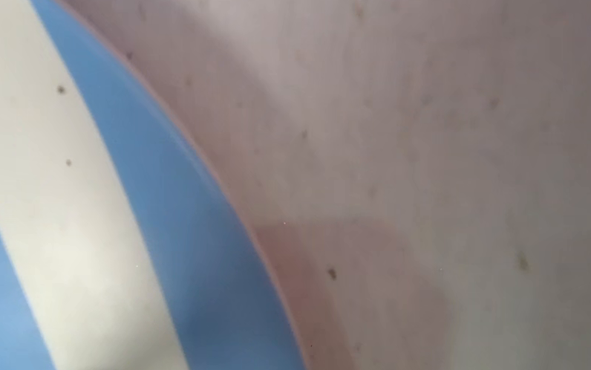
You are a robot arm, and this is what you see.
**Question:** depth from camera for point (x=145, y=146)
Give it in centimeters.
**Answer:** 7.3

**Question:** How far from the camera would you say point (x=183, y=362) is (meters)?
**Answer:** 0.084

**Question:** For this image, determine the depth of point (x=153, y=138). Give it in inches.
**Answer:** 2.9

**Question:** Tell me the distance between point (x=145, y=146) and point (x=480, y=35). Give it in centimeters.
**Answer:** 4.7

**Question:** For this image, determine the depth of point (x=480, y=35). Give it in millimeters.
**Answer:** 72

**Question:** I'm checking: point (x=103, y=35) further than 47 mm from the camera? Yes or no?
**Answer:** yes

